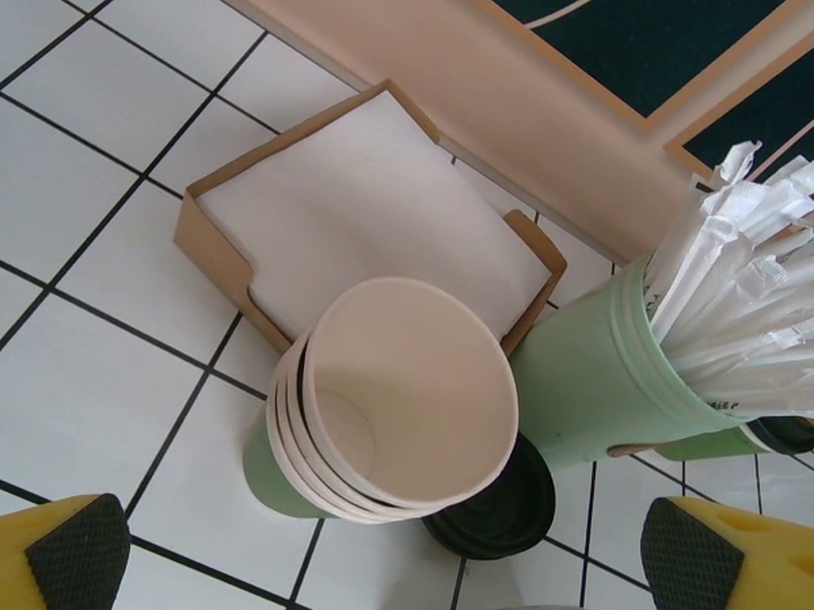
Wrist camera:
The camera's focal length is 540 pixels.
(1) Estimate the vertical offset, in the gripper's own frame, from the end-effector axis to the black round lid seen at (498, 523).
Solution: The up/down move of the end effector in its own frame that lines it up with the black round lid seen at (498, 523) is 191 mm down.
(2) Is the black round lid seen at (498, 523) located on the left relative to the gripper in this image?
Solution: nope
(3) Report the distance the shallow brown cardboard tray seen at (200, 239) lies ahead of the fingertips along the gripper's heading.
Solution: Approximately 241 mm.
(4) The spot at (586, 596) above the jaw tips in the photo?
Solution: Nope.
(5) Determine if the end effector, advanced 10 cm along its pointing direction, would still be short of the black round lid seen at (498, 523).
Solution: yep
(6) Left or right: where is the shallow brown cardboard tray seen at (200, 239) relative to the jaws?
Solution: Left, that's it.
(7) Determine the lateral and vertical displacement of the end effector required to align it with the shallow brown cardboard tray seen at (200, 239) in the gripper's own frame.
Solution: Move the gripper 109 mm left and 23 mm down.
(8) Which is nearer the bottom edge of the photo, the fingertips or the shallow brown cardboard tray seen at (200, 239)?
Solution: The fingertips are closer to the bottom edge than the shallow brown cardboard tray seen at (200, 239).
